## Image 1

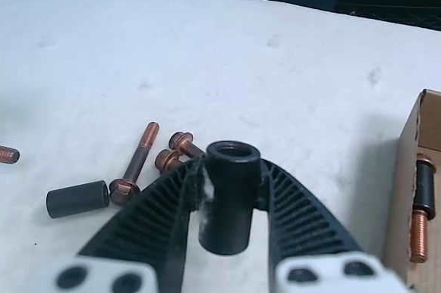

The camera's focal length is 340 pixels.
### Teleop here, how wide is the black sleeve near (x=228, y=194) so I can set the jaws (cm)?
2.0 cm.

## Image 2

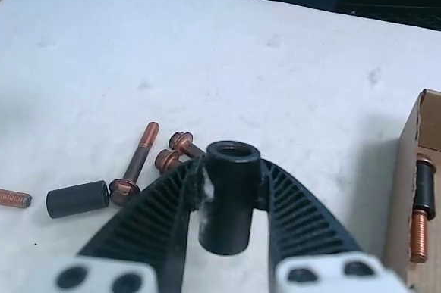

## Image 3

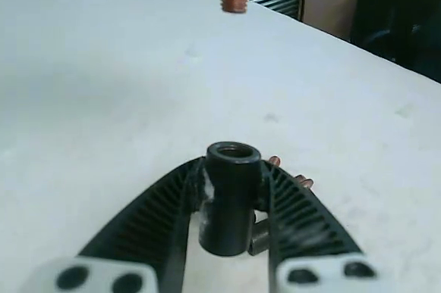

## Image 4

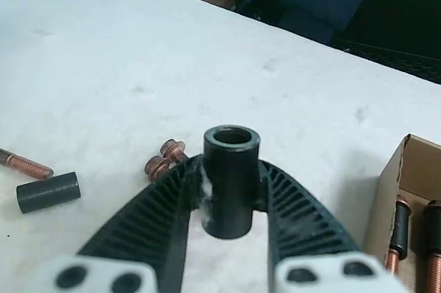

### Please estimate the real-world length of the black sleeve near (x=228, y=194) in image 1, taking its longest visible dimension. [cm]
4.4 cm.

